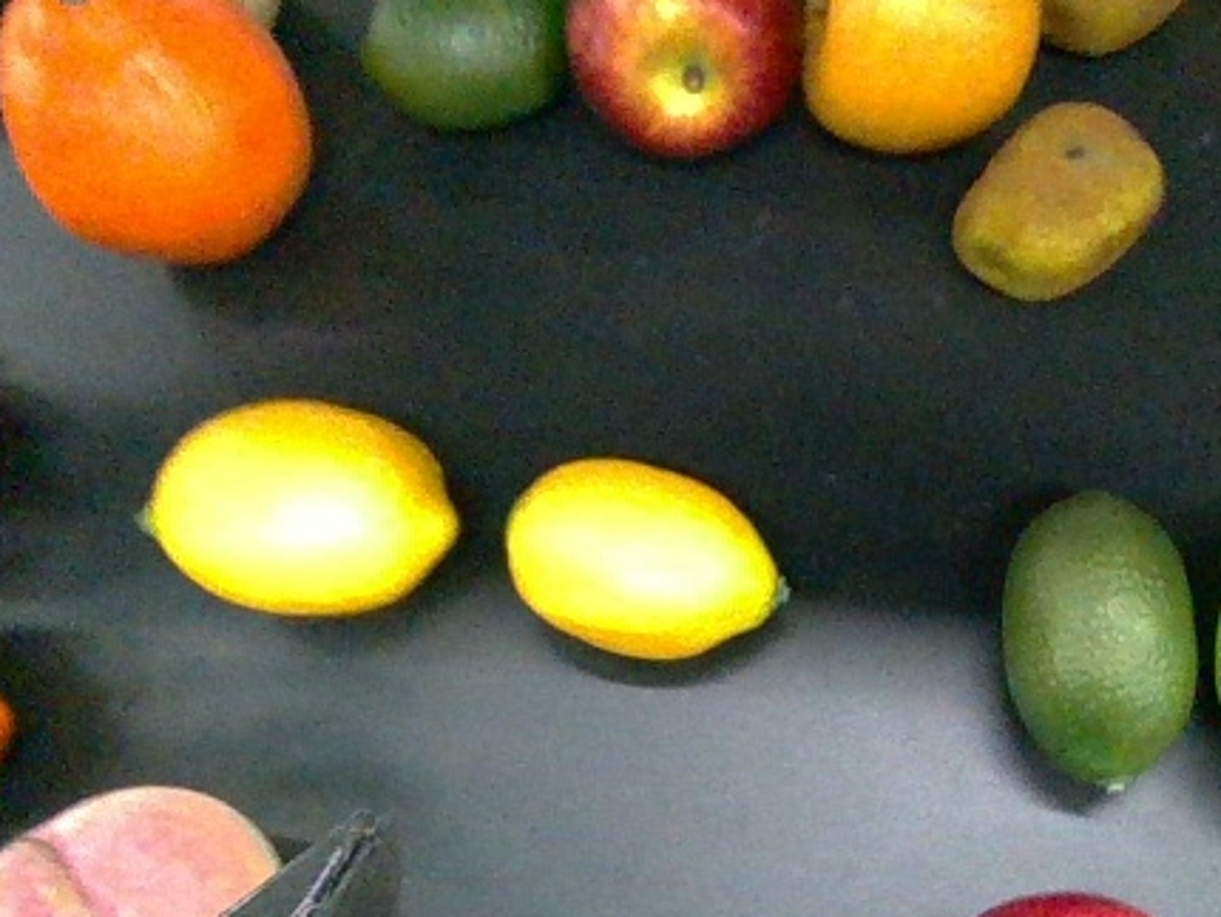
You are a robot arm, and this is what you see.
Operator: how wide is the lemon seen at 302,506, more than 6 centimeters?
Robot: Yes
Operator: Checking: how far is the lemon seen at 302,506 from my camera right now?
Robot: Around 320 millimeters
